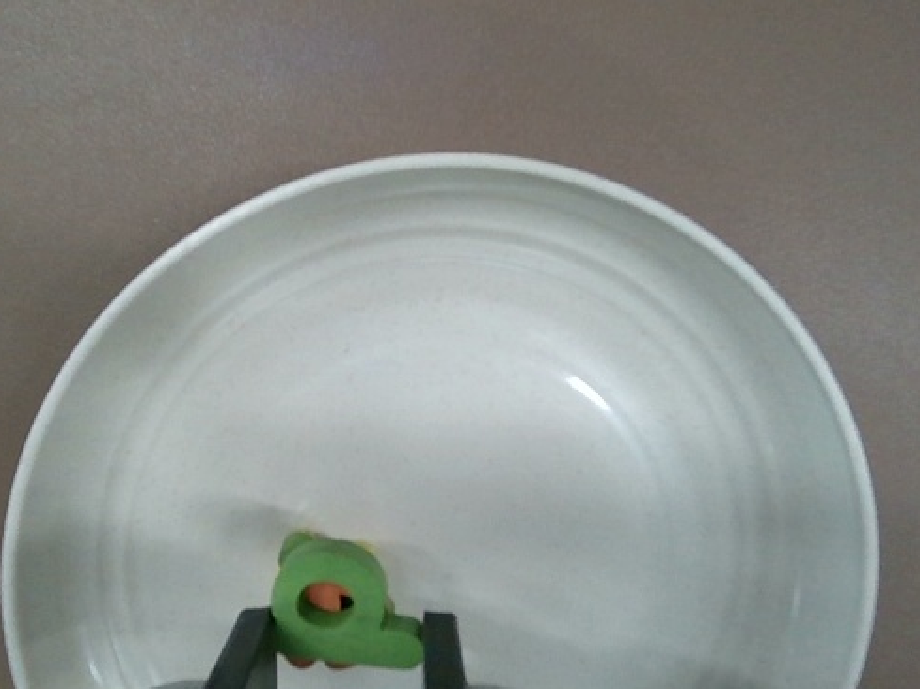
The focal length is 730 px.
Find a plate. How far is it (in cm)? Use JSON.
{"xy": [493, 369], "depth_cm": 17.9}
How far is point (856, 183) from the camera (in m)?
0.180
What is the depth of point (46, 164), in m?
0.172
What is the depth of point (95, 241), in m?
0.175
